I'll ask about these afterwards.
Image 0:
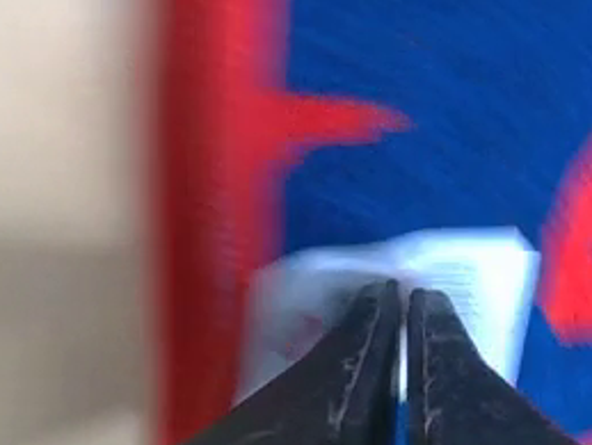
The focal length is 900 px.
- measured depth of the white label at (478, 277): 16.2 centimetres
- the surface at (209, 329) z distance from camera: 14.4 centimetres
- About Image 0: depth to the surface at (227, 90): 12.8 centimetres
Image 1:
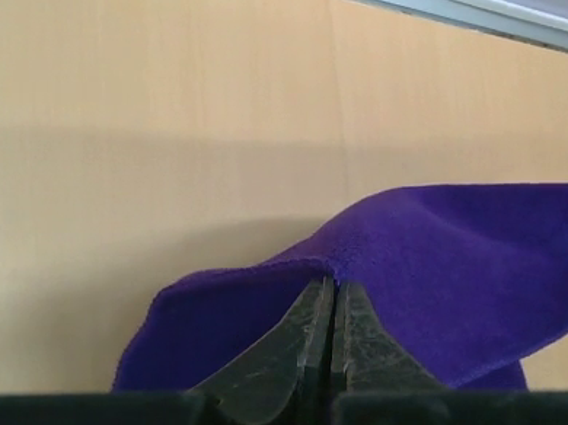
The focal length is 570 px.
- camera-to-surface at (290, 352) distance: 9.3 centimetres
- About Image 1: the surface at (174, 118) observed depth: 32.9 centimetres
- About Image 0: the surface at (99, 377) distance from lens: 14.1 centimetres
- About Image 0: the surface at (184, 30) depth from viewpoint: 12.2 centimetres
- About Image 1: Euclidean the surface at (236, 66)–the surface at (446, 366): 22.9 centimetres
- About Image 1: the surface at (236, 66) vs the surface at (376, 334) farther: The surface at (236, 66)
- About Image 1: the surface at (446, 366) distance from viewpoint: 19.9 centimetres
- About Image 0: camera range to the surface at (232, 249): 14.0 centimetres
